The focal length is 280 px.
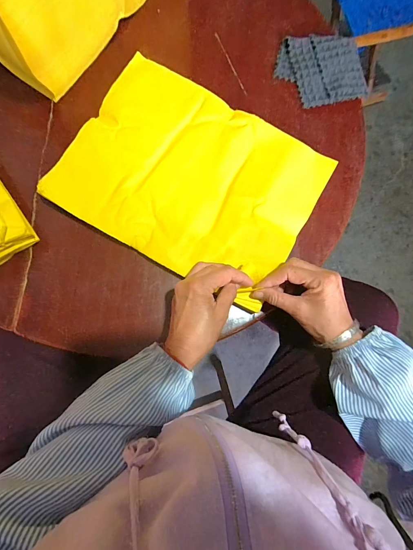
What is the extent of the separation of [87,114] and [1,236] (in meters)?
0.25

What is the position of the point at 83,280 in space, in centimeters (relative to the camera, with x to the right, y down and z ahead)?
(-17.8, 0.8, 40.1)

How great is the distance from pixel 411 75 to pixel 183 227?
4.116ft

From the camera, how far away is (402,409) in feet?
0.99

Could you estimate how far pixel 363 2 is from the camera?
805 millimetres

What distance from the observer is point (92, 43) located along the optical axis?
0.43 m

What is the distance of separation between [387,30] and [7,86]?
0.95m

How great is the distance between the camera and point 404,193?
1037 mm

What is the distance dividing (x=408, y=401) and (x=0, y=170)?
62.2 centimetres

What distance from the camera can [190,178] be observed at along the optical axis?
418mm

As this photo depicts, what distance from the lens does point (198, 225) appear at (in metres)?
0.41

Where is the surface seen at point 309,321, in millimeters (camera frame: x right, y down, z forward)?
(128, 57, 345)

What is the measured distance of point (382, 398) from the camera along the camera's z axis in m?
0.31

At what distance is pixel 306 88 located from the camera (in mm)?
473

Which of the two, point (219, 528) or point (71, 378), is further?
point (71, 378)

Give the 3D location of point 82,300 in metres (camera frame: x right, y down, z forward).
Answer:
(-0.179, 0.036, 0.396)

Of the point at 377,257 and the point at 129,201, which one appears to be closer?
the point at 129,201

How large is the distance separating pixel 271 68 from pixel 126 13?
10.06 inches

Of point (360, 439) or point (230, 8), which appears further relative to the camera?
point (230, 8)

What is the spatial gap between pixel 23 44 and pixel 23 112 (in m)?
0.14

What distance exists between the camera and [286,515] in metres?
0.18

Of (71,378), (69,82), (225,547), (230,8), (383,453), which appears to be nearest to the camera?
(225,547)

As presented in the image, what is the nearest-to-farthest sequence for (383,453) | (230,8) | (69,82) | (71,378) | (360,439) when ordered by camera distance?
(383,453) → (360,439) → (71,378) → (69,82) → (230,8)
